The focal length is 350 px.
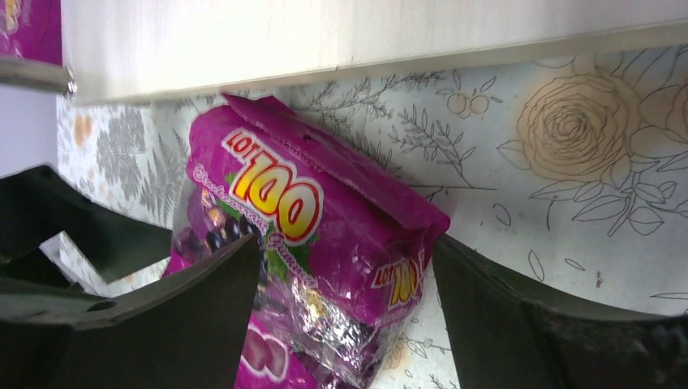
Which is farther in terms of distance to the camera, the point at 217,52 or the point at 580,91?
the point at 217,52

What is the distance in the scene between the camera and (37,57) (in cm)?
44.2

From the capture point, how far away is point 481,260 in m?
0.11

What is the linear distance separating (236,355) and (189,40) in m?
0.16

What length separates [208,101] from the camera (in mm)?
290

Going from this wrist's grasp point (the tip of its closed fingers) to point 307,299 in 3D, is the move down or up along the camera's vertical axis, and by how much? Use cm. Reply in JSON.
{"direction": "down", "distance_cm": 2.3}

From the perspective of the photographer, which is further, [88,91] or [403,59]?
[88,91]

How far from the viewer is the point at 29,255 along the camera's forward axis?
23.5 centimetres

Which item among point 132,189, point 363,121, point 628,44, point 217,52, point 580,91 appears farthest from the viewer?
point 132,189

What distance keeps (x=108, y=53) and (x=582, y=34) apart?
0.29m

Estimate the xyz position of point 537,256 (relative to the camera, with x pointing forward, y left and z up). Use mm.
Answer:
(144, -78, -24)

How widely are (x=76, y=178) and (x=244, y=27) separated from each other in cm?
52.2

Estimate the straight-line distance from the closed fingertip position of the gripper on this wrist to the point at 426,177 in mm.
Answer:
54

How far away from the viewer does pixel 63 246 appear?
0.59m

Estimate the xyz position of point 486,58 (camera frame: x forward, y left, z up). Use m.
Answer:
(0.098, -0.039, 0.039)

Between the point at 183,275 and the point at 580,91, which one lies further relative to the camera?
the point at 580,91

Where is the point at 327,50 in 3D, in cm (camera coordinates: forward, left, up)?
(12.4, 0.7, 5.3)

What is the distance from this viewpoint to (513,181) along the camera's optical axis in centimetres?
14.8

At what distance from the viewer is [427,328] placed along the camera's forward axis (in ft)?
0.58

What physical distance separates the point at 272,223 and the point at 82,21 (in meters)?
0.27

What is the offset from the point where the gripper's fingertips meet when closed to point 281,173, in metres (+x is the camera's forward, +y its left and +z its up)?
(0.002, 0.027, 0.029)

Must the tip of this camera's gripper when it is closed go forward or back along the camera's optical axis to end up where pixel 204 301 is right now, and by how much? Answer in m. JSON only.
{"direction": "back", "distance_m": 0.057}

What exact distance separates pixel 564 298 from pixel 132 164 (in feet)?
1.41

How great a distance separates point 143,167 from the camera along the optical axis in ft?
1.23

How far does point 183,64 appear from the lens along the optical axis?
7.33 inches

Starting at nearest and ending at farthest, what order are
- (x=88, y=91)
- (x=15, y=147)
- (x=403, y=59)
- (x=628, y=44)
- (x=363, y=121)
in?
(x=628, y=44) → (x=403, y=59) → (x=363, y=121) → (x=88, y=91) → (x=15, y=147)

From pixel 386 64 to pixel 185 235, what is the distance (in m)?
0.15
